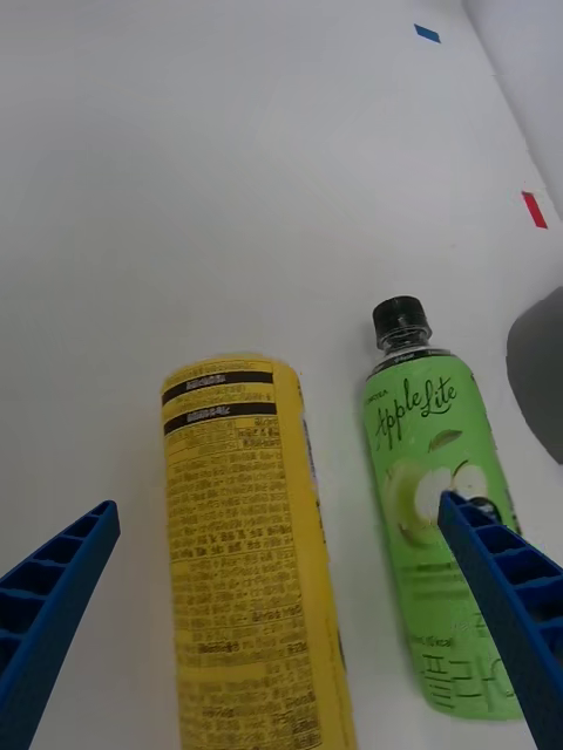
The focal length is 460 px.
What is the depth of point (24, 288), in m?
0.227
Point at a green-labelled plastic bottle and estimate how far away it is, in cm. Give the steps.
Location: (439, 469)
Edges: (404, 297), (490, 719)
Apparent size = sqrt((490 - 404)**2 + (719 - 297)**2) = 431 px
Actual size ~ 20.2 cm
Depth = focal length * actual size / apparent size = 460 * 20.2 / 431 = 21.6 cm
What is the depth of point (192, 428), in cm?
17.8
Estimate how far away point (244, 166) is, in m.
0.323
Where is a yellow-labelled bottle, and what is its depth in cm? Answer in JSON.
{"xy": [241, 527], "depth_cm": 16.2}
